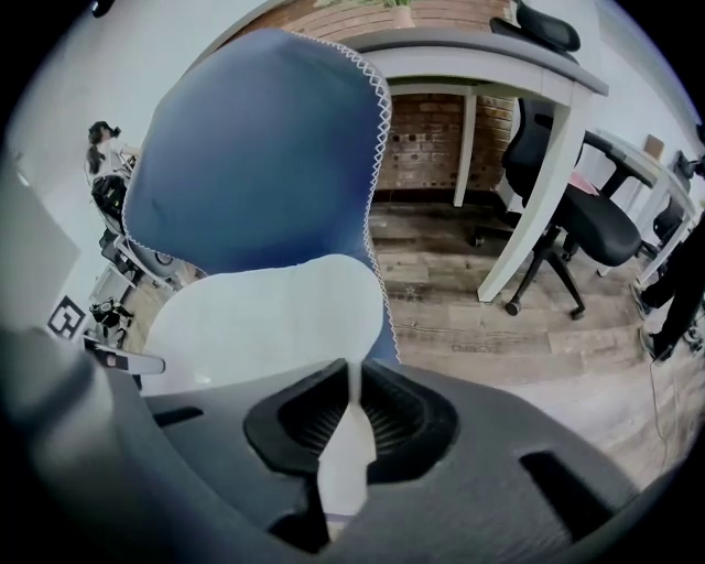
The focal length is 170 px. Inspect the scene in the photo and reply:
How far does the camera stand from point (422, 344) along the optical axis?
56.7cm

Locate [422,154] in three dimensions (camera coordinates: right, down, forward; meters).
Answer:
(0.420, -0.761, 0.849)

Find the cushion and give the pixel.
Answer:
[264, 321]

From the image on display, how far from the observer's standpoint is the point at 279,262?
288 millimetres

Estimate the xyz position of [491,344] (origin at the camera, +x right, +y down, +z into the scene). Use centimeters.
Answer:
(51.4, 25.0, 49.3)

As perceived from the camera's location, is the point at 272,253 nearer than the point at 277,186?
No

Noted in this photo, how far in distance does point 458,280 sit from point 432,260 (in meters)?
0.16

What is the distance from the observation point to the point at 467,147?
689 mm

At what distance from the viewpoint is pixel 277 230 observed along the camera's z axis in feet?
0.79

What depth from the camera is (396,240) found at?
0.90 m

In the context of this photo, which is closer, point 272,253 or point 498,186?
point 272,253

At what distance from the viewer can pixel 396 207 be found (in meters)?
1.09

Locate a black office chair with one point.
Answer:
(574, 208)

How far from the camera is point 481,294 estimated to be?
22.80 inches

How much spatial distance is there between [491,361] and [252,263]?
78.3 cm

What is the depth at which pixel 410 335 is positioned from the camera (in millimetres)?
596

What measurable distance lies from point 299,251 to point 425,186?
3.621 ft

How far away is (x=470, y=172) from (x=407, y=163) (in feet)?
1.40

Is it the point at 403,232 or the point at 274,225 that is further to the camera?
the point at 403,232
